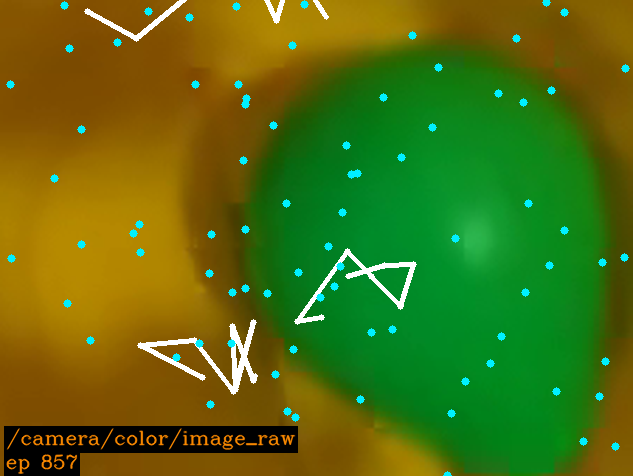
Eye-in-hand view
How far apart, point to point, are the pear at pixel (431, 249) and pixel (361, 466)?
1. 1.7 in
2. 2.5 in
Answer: 2
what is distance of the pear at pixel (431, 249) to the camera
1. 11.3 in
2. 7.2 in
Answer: 2
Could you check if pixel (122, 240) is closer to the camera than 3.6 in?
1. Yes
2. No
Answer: 2
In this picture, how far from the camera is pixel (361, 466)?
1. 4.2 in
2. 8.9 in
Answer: 2
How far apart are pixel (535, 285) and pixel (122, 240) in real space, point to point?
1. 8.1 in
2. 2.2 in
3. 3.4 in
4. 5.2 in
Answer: 3
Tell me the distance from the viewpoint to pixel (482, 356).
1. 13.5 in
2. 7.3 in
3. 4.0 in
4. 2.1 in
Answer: 2
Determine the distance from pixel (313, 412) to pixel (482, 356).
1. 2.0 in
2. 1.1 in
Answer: 1
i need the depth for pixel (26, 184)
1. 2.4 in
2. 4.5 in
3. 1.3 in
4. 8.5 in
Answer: 4
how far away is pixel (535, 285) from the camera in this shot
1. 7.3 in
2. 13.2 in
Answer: 1
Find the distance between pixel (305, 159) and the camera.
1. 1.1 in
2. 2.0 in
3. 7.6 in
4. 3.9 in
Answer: 3
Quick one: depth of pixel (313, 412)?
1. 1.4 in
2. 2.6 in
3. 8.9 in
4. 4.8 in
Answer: 3
